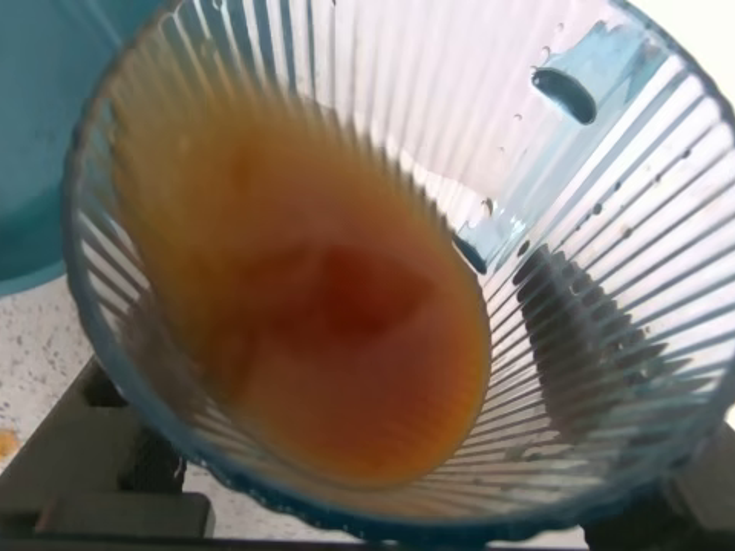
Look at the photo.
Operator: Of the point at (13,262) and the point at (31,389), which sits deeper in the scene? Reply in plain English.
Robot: My answer is the point at (31,389).
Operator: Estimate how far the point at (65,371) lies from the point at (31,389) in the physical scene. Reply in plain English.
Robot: 1.7 centimeters
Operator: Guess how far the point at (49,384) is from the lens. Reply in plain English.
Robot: The depth is 24.2 centimeters.
